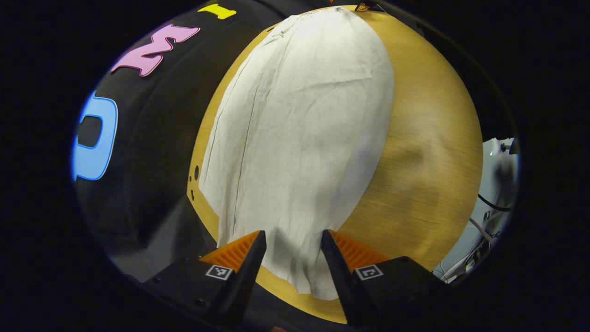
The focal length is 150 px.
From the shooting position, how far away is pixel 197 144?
1.692ft

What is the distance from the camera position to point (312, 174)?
16.4 cm

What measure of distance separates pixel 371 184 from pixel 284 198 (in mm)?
106

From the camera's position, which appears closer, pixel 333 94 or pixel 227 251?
pixel 227 251

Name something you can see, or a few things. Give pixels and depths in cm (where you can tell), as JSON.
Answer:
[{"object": "wooden counter", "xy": [429, 152]}, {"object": "trousers", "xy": [300, 137], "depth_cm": 18.3}]

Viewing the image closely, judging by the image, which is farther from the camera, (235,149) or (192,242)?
(192,242)

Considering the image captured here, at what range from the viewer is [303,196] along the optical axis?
168 millimetres

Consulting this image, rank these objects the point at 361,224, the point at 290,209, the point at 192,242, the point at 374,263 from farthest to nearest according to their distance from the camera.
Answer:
the point at 192,242
the point at 290,209
the point at 361,224
the point at 374,263

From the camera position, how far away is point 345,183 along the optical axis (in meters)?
0.14

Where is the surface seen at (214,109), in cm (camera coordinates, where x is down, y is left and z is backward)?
(-24.2, 30.1, -46.3)

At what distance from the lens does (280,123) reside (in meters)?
0.21

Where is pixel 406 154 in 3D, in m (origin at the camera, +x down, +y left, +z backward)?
(-0.013, -0.103, -0.110)

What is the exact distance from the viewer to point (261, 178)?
217 millimetres

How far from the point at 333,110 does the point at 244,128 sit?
0.18 meters

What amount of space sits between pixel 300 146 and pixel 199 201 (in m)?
0.43

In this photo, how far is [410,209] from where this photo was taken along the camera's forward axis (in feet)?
0.33

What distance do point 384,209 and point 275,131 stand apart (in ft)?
0.60

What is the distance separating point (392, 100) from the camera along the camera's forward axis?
0.386 ft
